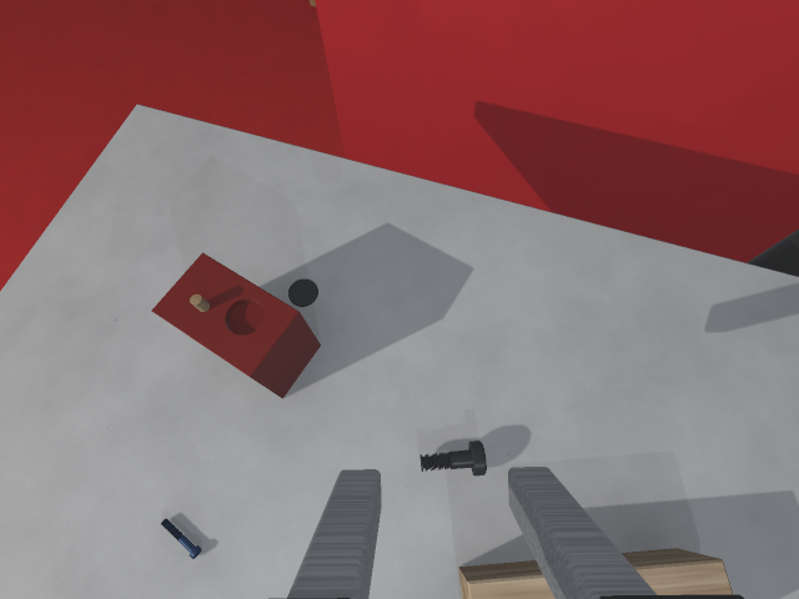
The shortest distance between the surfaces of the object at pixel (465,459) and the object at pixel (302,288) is 12.2 centimetres.
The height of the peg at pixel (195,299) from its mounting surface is 1.0 centimetres.
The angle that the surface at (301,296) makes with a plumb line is 90°.
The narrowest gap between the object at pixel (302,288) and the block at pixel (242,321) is 1.4 centimetres.
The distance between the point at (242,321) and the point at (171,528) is 12.5 centimetres.
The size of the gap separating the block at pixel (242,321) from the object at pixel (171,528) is 8.8 centimetres.
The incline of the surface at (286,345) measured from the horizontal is 90°.
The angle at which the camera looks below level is 68°.
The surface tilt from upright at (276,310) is 90°.
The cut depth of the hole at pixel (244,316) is 0.5 centimetres.
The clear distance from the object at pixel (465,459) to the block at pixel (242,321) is 9.0 centimetres.
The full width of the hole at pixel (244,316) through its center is 2.1 centimetres.
